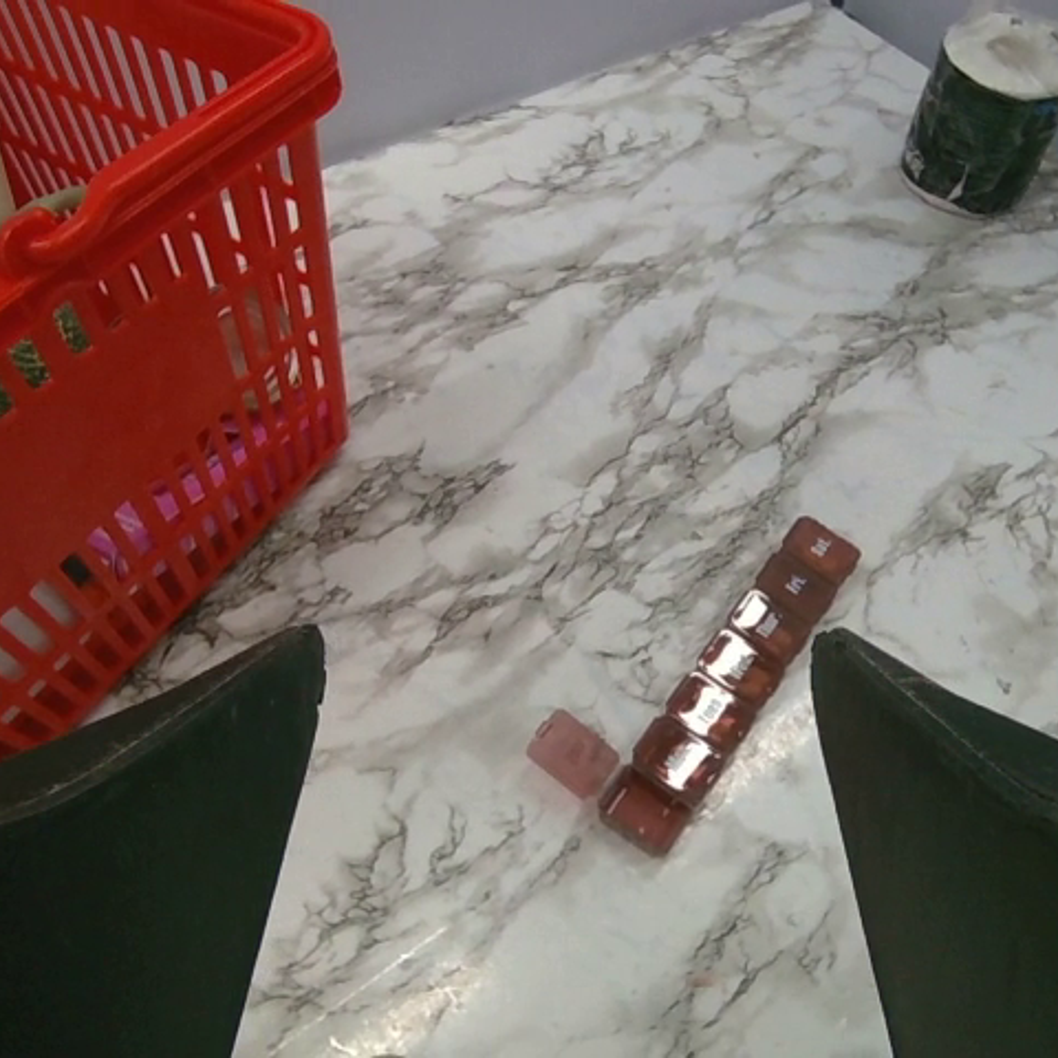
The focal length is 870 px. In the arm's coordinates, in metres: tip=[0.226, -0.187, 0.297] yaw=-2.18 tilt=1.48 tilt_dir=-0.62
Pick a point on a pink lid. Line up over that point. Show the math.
Pink lid: pixel (574, 752)
Going straight down, the gripper lands at: (568, 942)
Gap right in the picture ≈ 0.001 m
Gap up in the picture ≈ 0.077 m
Picture right, in the arm's axes = (cos(yaw), sin(yaw)) = (cos(-2.18), sin(-2.18)) = (-0.572, -0.820)
Picture up, in the arm's axes = (-sin(yaw), cos(yaw)) = (0.820, -0.572)
Move = gap right × picture right + gap up × picture up = 0.001 × (-0.572, -0.820) + 0.077 × (0.820, -0.572) = (0.063, -0.045) m
New position = tip + move = (0.226, -0.187) + (0.063, -0.045) = (0.289, -0.232) m
Length of the move = √(0.063² + (-0.045)²) = 0.077 m
Lined up to begin with (within 0.02 m)? 0.077 ≥ 0.02, so no
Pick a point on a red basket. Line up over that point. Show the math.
Red basket: pixel (223, 375)
Going straight down, the gripper lands at: (568, 942)
Gap right in the picture ≈ -0.156 m
Gap up in the picture ≈ 0.207 m
Picture right, in the arm's axes = (cos(yaw), sin(yaw)) = (cos(-2.18), sin(-2.18)) = (-0.572, -0.820)
Picture up, in the arm's axes = (-sin(yaw), cos(yaw)) = (0.820, -0.572)
Move = gap right × picture right + gap up × picture up = -0.156 × (-0.572, -0.820) + 0.207 × (0.820, -0.572) = (0.259, 0.010) m
New position = tip + move = (0.226, -0.187) + (0.259, 0.010) = (0.485, -0.177) m
Length of the move = √(0.259² + 0.010²) = 0.259 m
Lined up to begin with (within 0.02 m)? 0.259 ≥ 0.02, so no
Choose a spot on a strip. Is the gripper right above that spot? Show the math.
Strip: pixel (741, 657)
Going straight down, the gripper lands at: (568, 942)
Gap right in the picture ≈ 0.084 m
Gap up in the picture ≈ 0.127 m
Picture right, in the arm's axes = (cos(yaw), sin(yaw)) = (cos(-2.18), sin(-2.18)) = (-0.572, -0.820)
Picture up, in the arm's axes = (-sin(yaw), cos(yaw)) = (0.820, -0.572)
Move = gap right × picture right + gap up × picture up = 0.084 × (-0.572, -0.820) + 0.127 × (0.820, -0.572) = (0.056, -0.142) m
New position = tip + move = (0.226, -0.187) + (0.056, -0.142) = (0.282, -0.329) m
Length of the move = √(0.056² + (-0.142)²) = 0.153 m
Lined up (within 0.02 m)? 0.153 ≥ 0.02, so no
